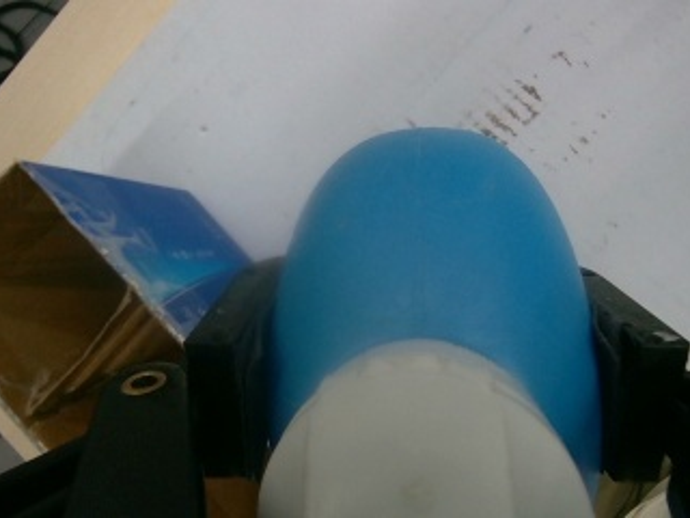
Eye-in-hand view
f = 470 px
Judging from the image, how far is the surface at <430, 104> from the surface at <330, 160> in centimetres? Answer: About 9 centimetres.
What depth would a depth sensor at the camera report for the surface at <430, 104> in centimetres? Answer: The camera is 37 centimetres from the surface at <430, 104>.
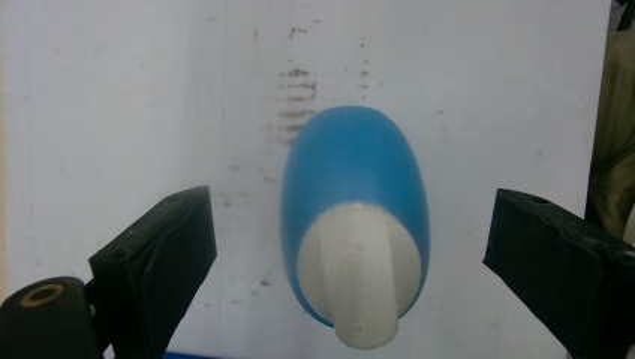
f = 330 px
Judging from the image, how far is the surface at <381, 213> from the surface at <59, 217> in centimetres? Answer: About 33 centimetres.
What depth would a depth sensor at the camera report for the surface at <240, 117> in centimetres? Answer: The camera is 27 centimetres from the surface at <240, 117>.
